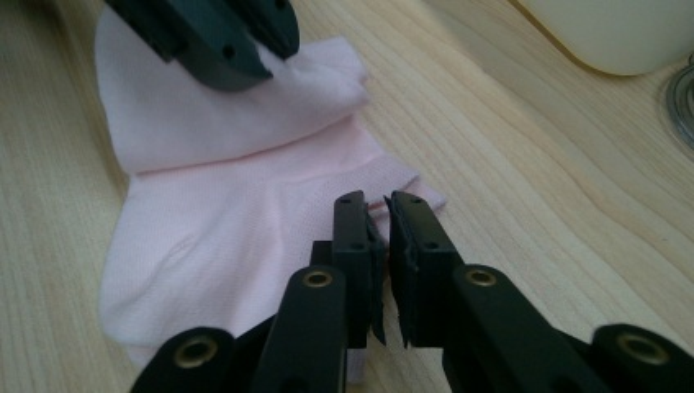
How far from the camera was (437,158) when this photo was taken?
5.22 inches

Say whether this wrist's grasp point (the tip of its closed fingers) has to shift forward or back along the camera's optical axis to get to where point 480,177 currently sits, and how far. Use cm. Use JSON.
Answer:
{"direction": "forward", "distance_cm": 1.8}

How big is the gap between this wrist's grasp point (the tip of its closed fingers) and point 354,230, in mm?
36

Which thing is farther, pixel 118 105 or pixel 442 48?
pixel 442 48

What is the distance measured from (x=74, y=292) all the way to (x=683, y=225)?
0.205 m

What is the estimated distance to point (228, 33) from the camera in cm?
7.2

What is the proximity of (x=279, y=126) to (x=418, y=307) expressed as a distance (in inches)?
2.51

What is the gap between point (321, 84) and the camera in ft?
0.330

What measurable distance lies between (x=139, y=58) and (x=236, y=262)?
62mm

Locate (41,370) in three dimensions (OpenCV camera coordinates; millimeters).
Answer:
(-82, 47, 96)

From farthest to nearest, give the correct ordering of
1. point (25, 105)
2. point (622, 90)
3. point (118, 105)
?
point (622, 90) → point (25, 105) → point (118, 105)

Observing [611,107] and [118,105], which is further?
[611,107]

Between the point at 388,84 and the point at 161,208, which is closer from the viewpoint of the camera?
the point at 161,208

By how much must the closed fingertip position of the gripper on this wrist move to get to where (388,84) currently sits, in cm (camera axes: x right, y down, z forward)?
(0.9, -5.5, 3.4)

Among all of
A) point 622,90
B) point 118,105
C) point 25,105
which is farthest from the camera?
point 622,90

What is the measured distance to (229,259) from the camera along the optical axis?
0.298ft

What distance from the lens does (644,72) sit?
14.8 centimetres

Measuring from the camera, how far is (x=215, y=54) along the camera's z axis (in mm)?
71

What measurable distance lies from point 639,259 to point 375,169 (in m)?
0.097

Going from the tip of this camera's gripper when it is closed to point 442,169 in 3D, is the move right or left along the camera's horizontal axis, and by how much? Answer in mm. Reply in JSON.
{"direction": "right", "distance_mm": 27}

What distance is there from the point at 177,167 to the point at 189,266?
0.032 meters

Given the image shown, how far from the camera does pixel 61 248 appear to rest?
0.110 metres

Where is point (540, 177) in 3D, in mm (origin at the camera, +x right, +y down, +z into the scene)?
(73, -7, 132)

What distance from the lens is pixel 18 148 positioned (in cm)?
12.3

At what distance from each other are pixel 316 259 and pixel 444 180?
0.069m

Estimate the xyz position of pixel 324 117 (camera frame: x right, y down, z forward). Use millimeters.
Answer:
(-6, -24, 107)

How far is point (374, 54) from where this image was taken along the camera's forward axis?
152 millimetres
